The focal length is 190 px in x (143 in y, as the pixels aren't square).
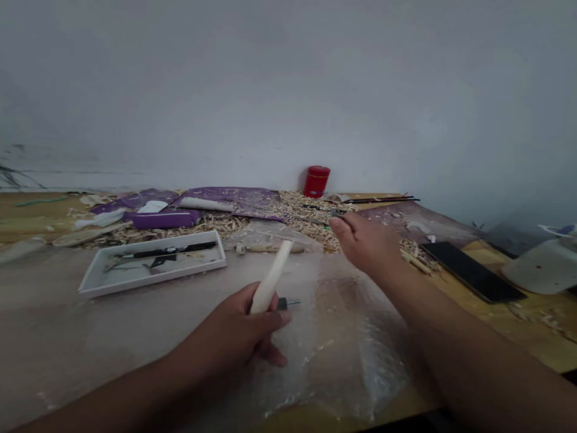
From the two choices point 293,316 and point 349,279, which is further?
point 349,279

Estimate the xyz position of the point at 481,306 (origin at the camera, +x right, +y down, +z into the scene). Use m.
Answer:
(0.309, 0.191, 0.292)

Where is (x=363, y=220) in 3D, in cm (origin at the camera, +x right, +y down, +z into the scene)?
(9.4, 0.6, 23.3)

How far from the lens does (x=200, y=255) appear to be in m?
0.339

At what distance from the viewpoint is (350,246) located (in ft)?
0.735

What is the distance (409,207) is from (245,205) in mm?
509

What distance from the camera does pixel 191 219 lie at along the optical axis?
0.385 m

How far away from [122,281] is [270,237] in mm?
244

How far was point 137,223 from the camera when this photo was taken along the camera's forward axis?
372mm

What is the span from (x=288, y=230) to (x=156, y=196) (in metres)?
0.400

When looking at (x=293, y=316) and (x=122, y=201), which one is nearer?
(x=293, y=316)

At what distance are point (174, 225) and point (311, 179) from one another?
15.64 inches

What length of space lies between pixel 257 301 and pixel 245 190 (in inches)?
18.64

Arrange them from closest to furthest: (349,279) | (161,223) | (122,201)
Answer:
(349,279), (161,223), (122,201)

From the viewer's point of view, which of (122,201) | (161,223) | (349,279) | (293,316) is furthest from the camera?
(122,201)

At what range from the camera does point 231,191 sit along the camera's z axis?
1.903 ft

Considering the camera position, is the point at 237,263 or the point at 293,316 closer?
the point at 293,316

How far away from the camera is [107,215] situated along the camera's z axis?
1.340 ft

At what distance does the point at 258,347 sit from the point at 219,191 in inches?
20.17

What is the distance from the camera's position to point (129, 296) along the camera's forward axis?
0.270 m

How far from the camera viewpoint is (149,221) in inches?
14.64

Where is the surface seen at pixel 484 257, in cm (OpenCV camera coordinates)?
(45.4, 12.4, 42.1)

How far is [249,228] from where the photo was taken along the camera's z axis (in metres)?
0.419
